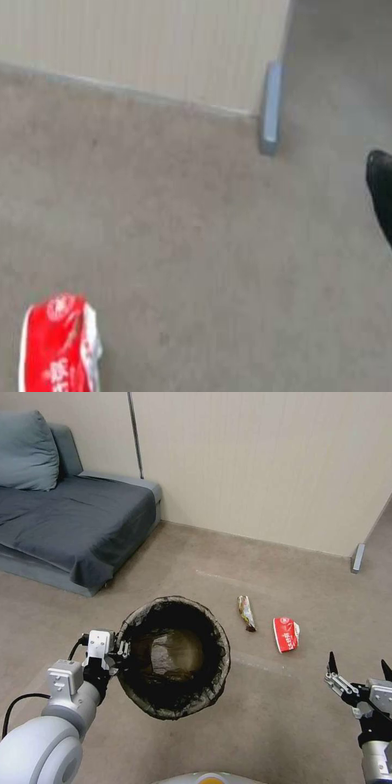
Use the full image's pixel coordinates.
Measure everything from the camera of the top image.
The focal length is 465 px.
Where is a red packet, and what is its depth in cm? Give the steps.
Position in the image: (60, 375)
Opposite edges: (18, 377), (100, 377)
Size in the image = 100 − 18 = 82 px
True size ≈ 9.4 cm
Distance from the camera = focal length × true size / size in the image = 465 × 9.4 / 82 = 53.3 cm
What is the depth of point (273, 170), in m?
0.962
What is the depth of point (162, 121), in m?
1.047
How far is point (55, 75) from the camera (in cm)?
113.6
